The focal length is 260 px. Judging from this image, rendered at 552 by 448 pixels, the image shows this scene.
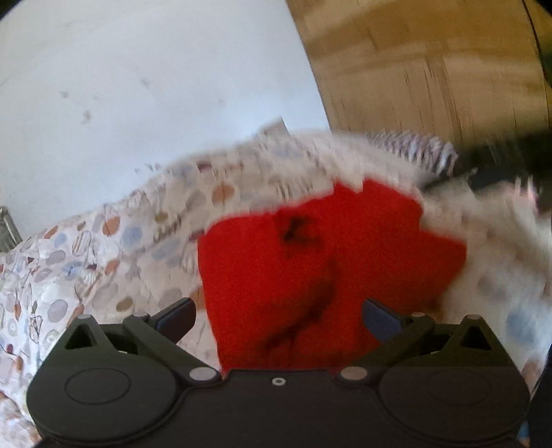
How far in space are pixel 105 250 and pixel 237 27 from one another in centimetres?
145.5

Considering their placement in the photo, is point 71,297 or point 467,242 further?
point 71,297

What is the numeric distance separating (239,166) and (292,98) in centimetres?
104.0

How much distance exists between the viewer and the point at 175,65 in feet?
3.769

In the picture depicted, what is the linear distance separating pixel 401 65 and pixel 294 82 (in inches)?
31.13

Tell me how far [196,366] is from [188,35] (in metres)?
1.673

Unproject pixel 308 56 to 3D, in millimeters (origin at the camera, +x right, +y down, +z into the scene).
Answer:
(183, -1141, 1329)

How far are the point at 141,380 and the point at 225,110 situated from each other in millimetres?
1536

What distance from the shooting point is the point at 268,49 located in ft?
4.150

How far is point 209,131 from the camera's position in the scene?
4.486 feet

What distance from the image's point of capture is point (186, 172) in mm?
665

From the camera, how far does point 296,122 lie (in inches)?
59.23

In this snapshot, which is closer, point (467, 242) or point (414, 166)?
point (467, 242)

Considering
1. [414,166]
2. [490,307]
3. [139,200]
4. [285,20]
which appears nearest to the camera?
[490,307]

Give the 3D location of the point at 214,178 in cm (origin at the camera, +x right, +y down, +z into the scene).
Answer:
(-16.4, -14.9, 63.1)

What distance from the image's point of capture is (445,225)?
0.940 feet

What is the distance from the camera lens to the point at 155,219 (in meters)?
0.584

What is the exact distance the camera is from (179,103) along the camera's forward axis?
49.15 inches

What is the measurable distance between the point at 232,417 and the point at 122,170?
159.1 centimetres

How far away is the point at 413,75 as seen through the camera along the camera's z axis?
0.746 metres

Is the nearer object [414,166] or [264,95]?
[414,166]

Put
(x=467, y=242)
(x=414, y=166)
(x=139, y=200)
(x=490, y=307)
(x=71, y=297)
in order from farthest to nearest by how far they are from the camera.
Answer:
(x=139, y=200)
(x=414, y=166)
(x=71, y=297)
(x=467, y=242)
(x=490, y=307)

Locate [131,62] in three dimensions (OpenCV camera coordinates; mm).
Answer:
(-855, -1013, 1049)
